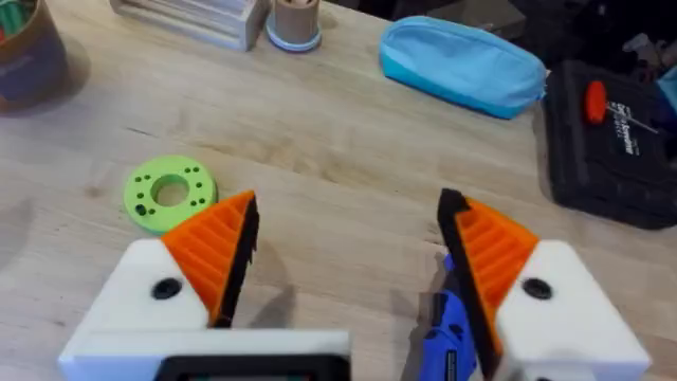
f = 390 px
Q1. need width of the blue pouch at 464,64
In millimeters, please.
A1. roughly 104 millimeters

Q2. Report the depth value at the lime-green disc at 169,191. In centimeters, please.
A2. roughly 41.9 centimeters

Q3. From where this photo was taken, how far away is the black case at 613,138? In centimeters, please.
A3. roughly 51.6 centimeters

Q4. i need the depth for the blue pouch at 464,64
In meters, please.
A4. roughly 0.525 meters

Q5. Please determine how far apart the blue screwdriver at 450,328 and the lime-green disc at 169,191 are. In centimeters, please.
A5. roughly 32.7 centimeters

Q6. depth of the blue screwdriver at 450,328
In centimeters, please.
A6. roughly 38.7 centimeters

